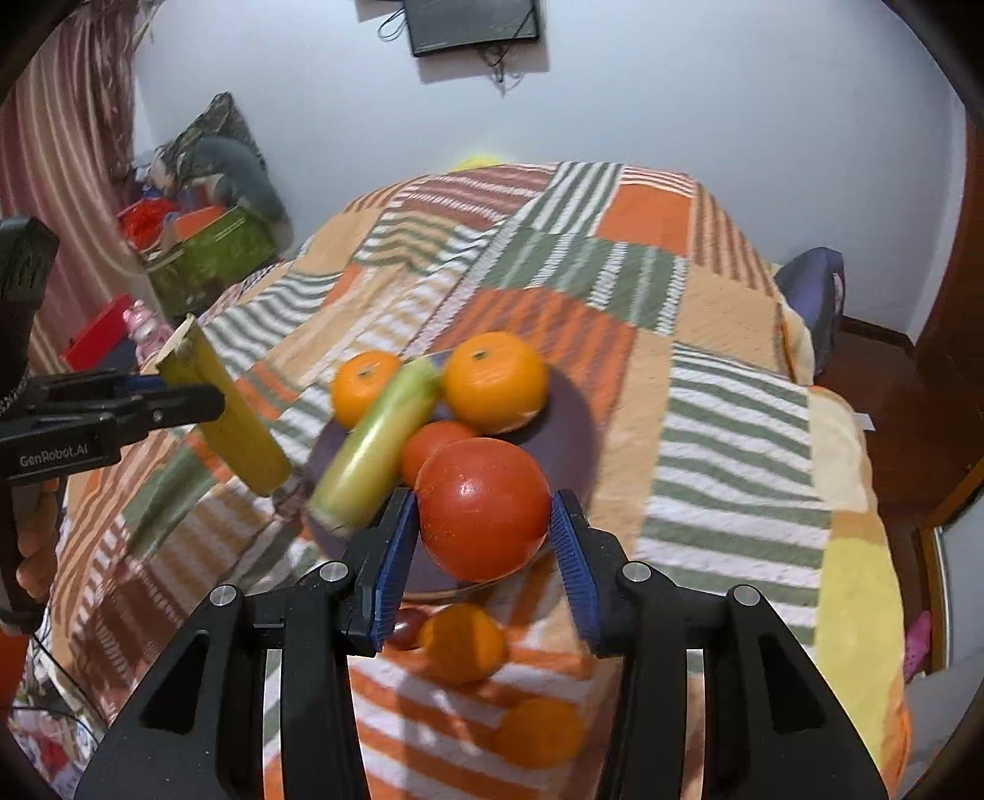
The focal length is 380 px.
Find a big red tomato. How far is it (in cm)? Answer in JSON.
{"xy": [483, 508], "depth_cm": 10.0}
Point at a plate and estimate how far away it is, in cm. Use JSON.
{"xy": [572, 413], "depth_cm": 23.0}
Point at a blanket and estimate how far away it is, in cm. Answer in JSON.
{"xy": [726, 419], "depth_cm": 22.3}
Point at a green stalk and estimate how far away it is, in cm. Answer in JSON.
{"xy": [376, 450], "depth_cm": 20.0}
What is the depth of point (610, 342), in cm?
30.3
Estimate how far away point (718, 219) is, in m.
0.414
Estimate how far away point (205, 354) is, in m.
0.144
